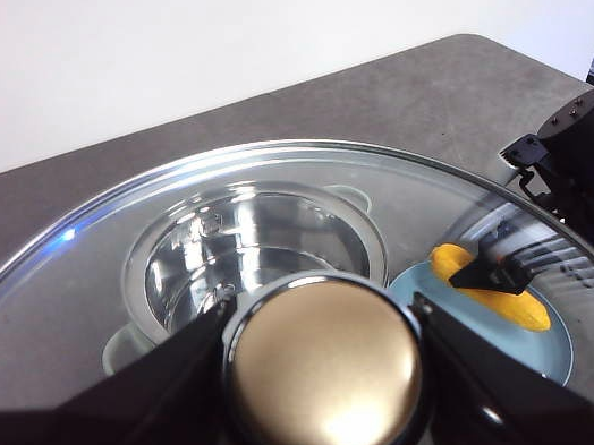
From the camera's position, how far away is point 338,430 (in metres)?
0.094

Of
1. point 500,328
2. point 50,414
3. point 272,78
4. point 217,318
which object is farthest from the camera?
point 272,78

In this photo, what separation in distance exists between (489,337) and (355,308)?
1.466 feet

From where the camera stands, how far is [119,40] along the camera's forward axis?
0.795 m

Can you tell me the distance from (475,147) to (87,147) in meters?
0.641

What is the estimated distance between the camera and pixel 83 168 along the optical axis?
83.0 centimetres

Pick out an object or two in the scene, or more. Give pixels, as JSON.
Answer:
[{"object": "glass lid", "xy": [101, 241]}]

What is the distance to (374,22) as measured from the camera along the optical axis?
40.63 inches

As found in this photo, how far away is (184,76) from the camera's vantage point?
887 mm

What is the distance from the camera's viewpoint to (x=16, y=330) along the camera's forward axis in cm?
18.5

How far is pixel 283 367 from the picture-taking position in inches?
3.93

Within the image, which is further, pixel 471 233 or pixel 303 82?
pixel 303 82

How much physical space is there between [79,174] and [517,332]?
66.0 cm

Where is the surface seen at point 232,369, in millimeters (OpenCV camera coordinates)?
(-13, 29, 103)

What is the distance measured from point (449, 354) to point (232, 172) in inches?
5.03

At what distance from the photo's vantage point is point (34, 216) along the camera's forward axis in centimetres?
74.6

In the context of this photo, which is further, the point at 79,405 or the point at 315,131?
the point at 315,131

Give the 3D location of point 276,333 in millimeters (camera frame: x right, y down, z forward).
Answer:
(-4, 22, 104)
